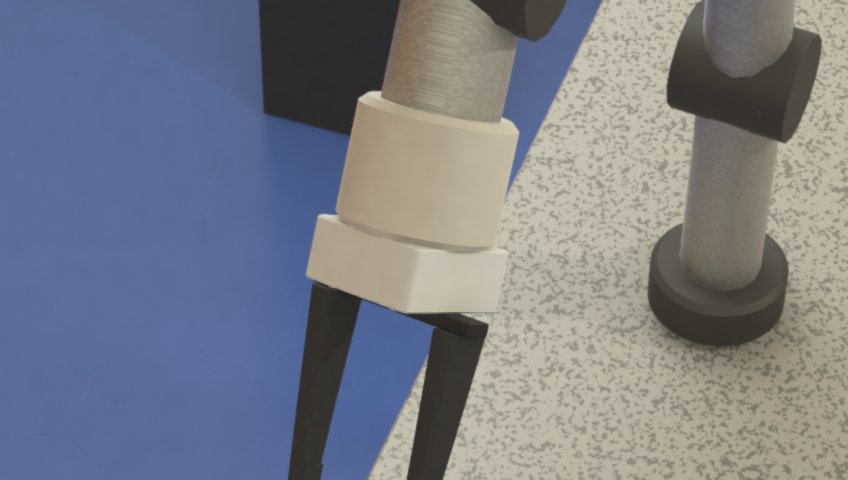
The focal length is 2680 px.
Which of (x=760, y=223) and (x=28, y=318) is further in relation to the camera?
(x=28, y=318)

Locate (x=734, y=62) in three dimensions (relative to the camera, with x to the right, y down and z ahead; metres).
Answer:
(0.175, -0.100, 1.510)

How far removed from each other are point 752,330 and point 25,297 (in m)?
1.288

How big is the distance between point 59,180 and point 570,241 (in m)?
1.281

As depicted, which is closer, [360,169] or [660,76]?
[360,169]

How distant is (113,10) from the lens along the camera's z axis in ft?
10.180

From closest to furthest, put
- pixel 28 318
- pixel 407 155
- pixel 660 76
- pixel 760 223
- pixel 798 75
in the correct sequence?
1. pixel 407 155
2. pixel 798 75
3. pixel 760 223
4. pixel 660 76
5. pixel 28 318

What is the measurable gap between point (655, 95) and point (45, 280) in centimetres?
113.3

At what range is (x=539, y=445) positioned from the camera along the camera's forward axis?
1603 millimetres

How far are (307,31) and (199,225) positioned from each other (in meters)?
0.237

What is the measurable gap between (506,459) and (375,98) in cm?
56.1

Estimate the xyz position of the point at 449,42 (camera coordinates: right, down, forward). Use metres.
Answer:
(0.010, -0.078, 1.057)

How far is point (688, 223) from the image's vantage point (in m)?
1.628

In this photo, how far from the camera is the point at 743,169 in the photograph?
1572 millimetres

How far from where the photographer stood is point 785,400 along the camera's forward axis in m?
1.630

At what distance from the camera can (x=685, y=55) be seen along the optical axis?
1.528 m

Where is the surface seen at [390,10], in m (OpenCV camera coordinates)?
(-0.035, -0.240, 2.802)

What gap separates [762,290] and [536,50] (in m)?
1.438

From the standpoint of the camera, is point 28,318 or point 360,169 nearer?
point 360,169

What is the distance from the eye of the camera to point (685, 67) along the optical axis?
1529 millimetres

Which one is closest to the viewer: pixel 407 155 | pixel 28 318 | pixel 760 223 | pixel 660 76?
pixel 407 155

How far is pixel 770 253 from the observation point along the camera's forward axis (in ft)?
5.474

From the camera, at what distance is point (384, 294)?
106.4 cm
